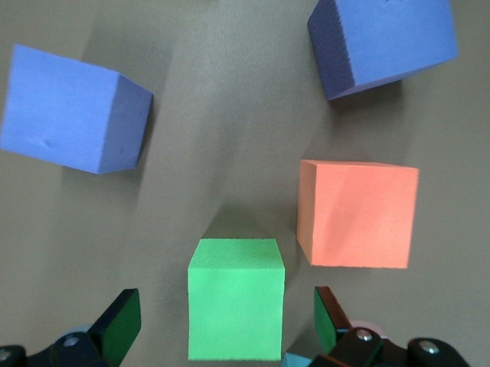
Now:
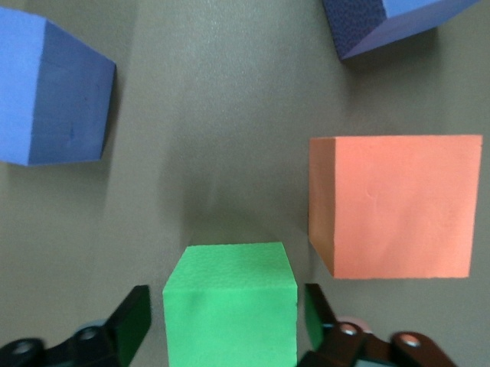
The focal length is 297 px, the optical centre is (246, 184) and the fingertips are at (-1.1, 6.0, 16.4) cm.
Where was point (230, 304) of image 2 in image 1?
[235, 280]
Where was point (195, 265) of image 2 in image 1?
[209, 252]
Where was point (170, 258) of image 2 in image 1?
[186, 248]
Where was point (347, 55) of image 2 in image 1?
[332, 98]
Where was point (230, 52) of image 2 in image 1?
[242, 90]
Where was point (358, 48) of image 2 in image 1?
[340, 94]
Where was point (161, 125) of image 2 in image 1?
[186, 143]
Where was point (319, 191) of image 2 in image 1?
[305, 201]
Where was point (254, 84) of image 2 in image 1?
[260, 115]
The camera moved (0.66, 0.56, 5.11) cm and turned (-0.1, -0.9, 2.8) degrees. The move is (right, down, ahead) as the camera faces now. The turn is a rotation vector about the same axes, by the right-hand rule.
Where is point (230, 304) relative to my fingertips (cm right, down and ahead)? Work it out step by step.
Same point in image 1: (235, 280)
Lens distortion: small
Corrected for the turn = (235, 280) rotated by (0.1, 0.9, -2.8) degrees = (244, 280)
Parallax in y = 280 - 304 = -24 px
Pixels from centre = 280 - 184 = 96 px
Depth = (focal length × move down - pixels from centre × move ahead) / parallax = (297 × 0.56 - 96 × 5.11) / (-24) = (166.32 - 490.56) / (-24) = -324.24 / (-24) = 13.5 cm
Right of the camera = (x - centre x) × depth / focal length = (230 - 246) × 13.5 / 297 = -0.7 cm
Down from the camera = (y - centre y) × depth / focal length = (304 - 184) × 13.5 / 297 = 5.5 cm
From the fingertips = (right, down, depth) - fingertips = (-0.7, 5.5, 13.5) - (-1.1, 6.0, 16.4) = (0.4, -0.5, -2.9) cm
Between the fingers? maybe
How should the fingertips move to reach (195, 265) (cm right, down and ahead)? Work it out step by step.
Same point in image 1: (209, 252)
Lens distortion: small
Corrected for the turn = (209, 252) rotated by (0.1, 0.9, -2.8) degrees = (217, 253)
Parallax in x = 217 - 195 = 22 px
Pixels from centre = 217 - 246 = -29 px
Depth = (focal length × move right - pixels from centre × move ahead) / parallax = (297 × 0.66 - (-29) × 5.11) / 22 = (196.02 - (-148.19)) / 22 = 344.21 / 22 = 15.6 cm
Right of the camera = (x - centre x) × depth / focal length = (195 - 246) × 15.6 / 297 = -2.7 cm
Down from the camera = (y - centre y) × depth / focal length = (265 - 184) × 15.6 / 297 = 4.3 cm
From the fingertips = (right, down, depth) - fingertips = (-2.7, 4.3, 15.6) - (-1.1, 6.0, 16.4) = (-1.6, -1.7, -0.8) cm
Between the fingers? no
